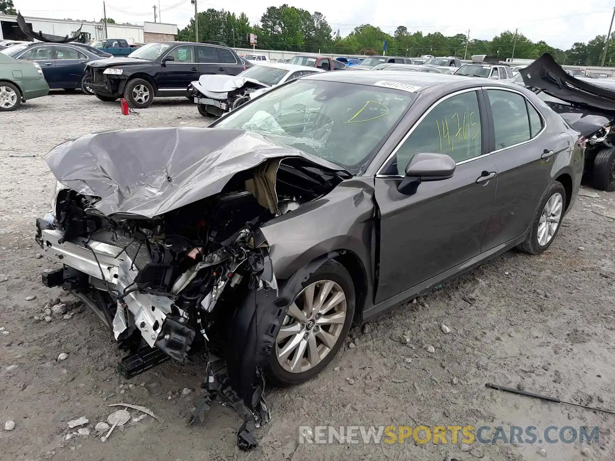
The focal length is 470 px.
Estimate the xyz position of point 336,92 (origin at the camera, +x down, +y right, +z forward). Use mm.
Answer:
(-1089, 225, 3668)

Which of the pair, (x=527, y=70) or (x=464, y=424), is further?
(x=527, y=70)

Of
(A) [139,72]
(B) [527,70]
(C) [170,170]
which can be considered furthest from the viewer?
(A) [139,72]

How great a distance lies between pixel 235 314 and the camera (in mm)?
2455

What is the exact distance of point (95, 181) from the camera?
2.60 meters

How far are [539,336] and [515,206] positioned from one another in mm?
1119

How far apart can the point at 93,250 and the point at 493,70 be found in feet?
55.3

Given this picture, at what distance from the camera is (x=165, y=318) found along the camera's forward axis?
7.54 ft

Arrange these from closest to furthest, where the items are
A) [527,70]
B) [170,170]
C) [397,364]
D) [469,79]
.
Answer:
[170,170] < [397,364] < [469,79] < [527,70]

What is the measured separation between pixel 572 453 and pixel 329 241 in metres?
1.75

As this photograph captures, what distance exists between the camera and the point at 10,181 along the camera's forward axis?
20.4 feet

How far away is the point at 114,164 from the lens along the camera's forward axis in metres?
2.77

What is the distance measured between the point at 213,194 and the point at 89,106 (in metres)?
12.3

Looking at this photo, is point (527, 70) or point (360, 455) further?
point (527, 70)

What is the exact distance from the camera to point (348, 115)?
3400 millimetres

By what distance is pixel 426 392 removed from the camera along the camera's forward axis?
9.53ft

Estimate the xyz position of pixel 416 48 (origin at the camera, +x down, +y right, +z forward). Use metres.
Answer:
(-29.61, 17.71, 76.12)

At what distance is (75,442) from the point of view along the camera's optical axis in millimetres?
2357

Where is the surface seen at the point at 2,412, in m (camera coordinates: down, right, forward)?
(0.98, -1.64, 2.51)

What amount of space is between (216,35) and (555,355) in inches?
2928

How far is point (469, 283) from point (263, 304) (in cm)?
257

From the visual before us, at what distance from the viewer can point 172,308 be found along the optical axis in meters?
2.30

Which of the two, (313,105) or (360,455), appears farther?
(313,105)
